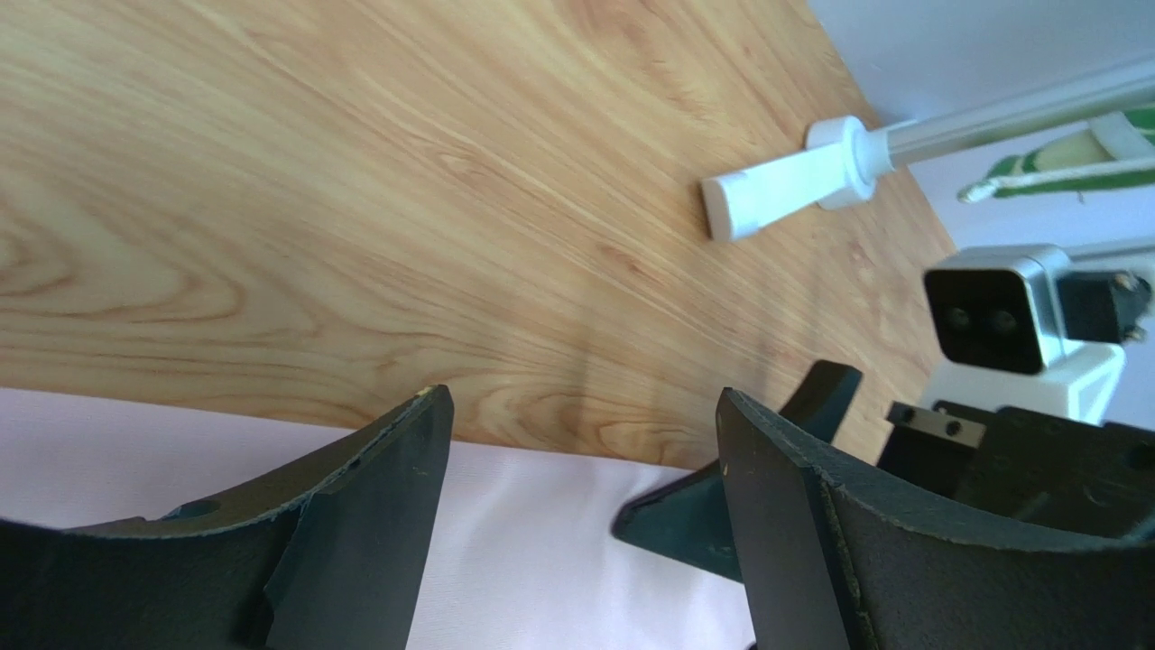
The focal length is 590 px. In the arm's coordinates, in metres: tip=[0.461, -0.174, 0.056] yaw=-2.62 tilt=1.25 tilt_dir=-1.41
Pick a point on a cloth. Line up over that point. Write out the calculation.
Cloth: pixel (535, 583)
Where the gripper would land: (481, 412)
Offset right in the image ≈ 0.027 m
Offset up in the image ≈ -0.053 m
Image right, in the arm's axes = (cos(yaw), sin(yaw)) = (cos(-2.62), sin(-2.62)) = (-0.867, -0.498)
Image up, in the arm's axes = (-sin(yaw), cos(yaw)) = (0.498, -0.867)
Move = offset right × image right + offset up × image up = 0.027 × (-0.867, -0.498) + (-0.053) × (0.498, -0.867) = (-0.050, 0.033) m
Target = tip + move = (0.461, -0.174) + (-0.050, 0.033) = (0.411, -0.141) m
Length of the move = √((-0.050)² + 0.033²) = 0.060 m
Lined up before moving (within 0.02 m)? 0.060 ≥ 0.02, so no
